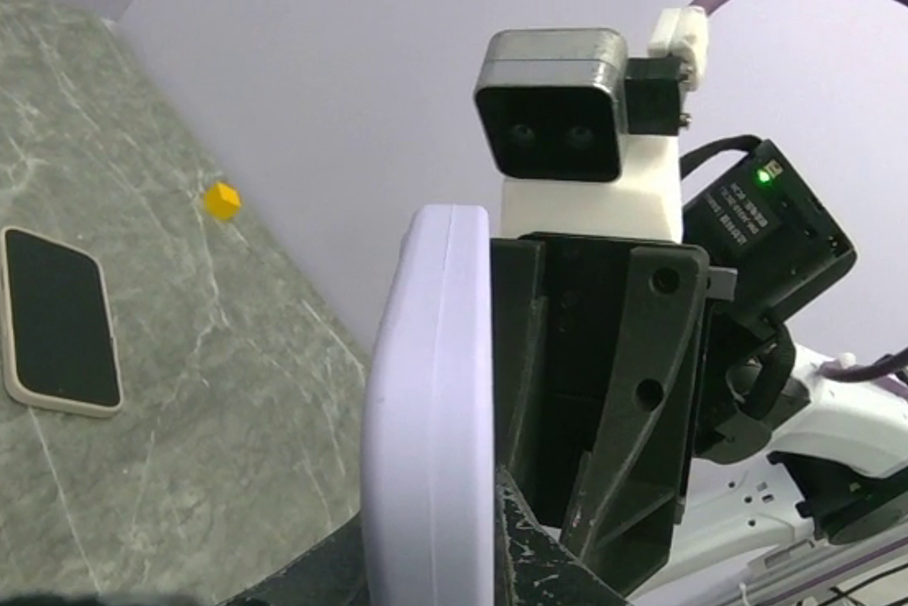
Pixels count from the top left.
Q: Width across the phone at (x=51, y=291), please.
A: 7.9 cm or so.
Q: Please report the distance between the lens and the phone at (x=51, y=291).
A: Somewhere near 50.9 cm.
